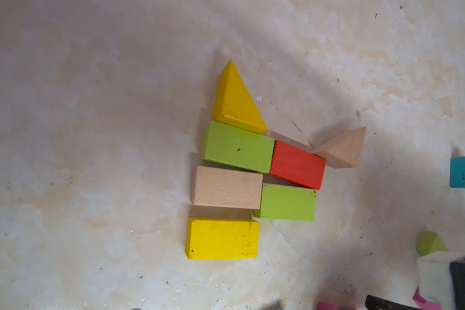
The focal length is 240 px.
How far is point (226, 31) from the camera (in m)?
0.205
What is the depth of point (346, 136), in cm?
22.6
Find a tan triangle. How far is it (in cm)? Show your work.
Position in the image: (344, 149)
Endpoints: (336, 135), (354, 166)
Size in the image = √((354 − 336)² + (166 − 135)²) = 36 px
Physical size ≈ 3.3 cm
Depth = focal length × physical size ÷ size in the image = 240 × 3.3 ÷ 36 = 22.0 cm
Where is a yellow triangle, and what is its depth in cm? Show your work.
Position in the image: (238, 98)
Endpoints: (212, 114), (250, 95)
Size in the image = √((250 − 212)² + (114 − 95)²) = 42 px
Physical size ≈ 3.3 cm
Depth = focal length × physical size ÷ size in the image = 240 × 3.3 ÷ 42 = 18.9 cm
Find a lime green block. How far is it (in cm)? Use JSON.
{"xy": [238, 147], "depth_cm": 19.8}
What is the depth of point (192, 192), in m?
0.193
